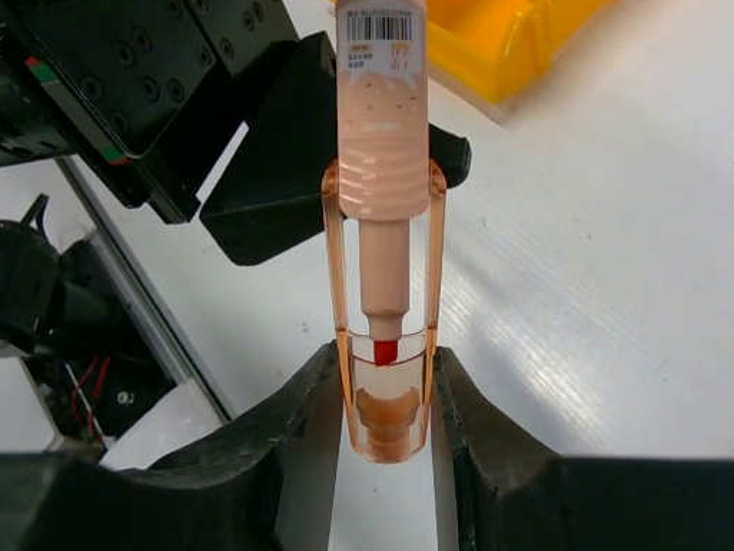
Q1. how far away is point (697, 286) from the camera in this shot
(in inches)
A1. 13.6in

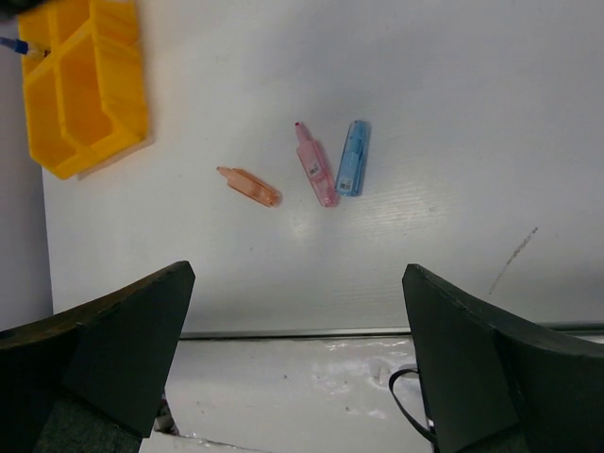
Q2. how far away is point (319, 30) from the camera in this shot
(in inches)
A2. 17.4in

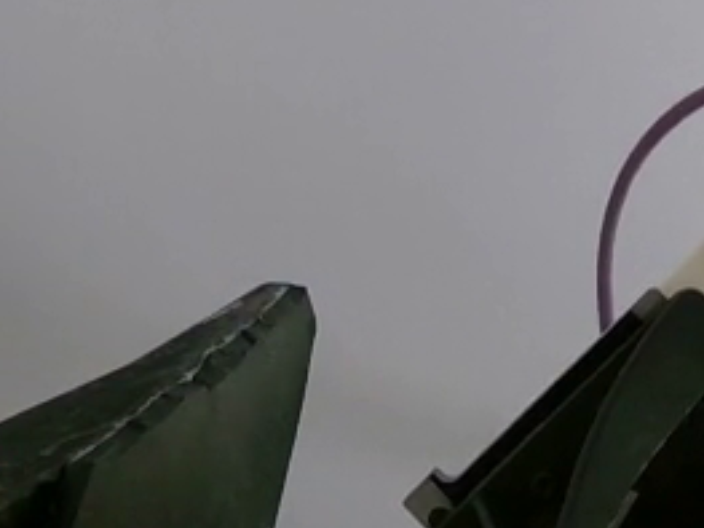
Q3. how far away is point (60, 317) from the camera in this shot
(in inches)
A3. 30.2in

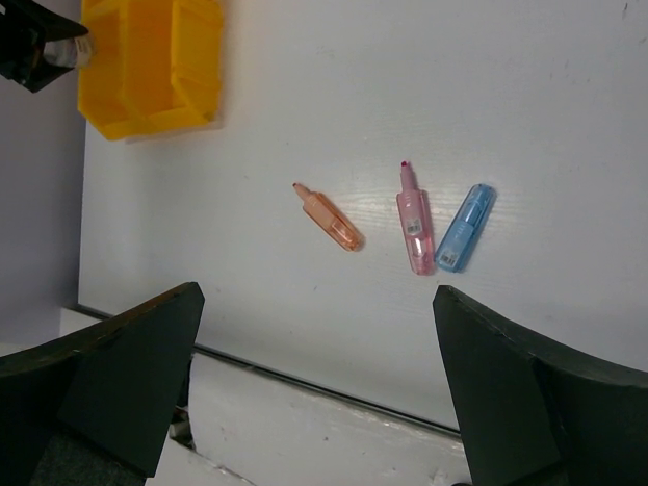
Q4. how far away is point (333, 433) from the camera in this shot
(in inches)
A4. 17.9in

